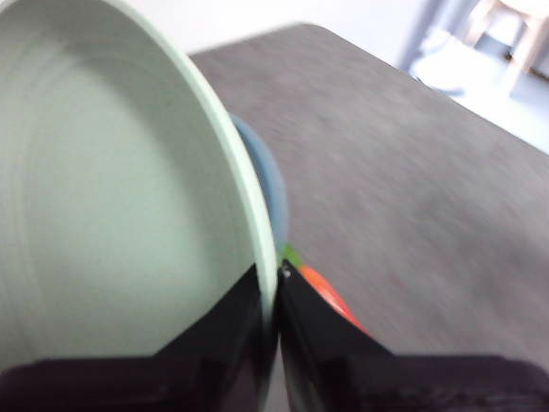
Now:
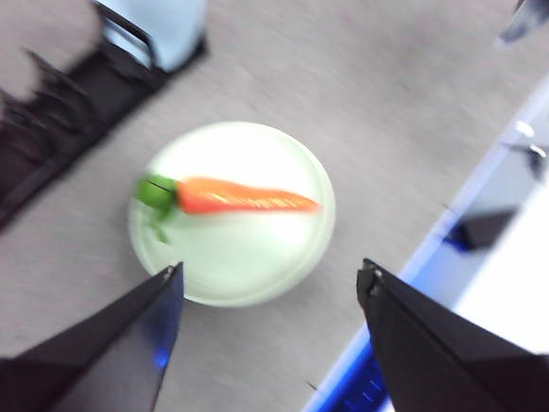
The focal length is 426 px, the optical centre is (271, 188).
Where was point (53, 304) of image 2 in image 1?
out of view
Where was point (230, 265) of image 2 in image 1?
out of view
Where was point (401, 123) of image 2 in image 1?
out of view
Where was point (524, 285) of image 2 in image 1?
out of view
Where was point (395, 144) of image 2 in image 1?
out of view
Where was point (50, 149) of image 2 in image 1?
out of view
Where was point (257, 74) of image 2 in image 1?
hidden
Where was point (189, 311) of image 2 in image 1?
out of view
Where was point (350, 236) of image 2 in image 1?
out of view
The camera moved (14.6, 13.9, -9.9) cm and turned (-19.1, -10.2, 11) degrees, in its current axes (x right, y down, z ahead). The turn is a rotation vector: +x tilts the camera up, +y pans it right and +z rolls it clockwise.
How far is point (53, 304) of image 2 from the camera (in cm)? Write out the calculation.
Match in image 1: out of view, so can't triangulate
Depth: about 42.5 cm
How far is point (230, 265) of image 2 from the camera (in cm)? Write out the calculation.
Match in image 1: out of view, so can't triangulate
Depth: about 42.4 cm
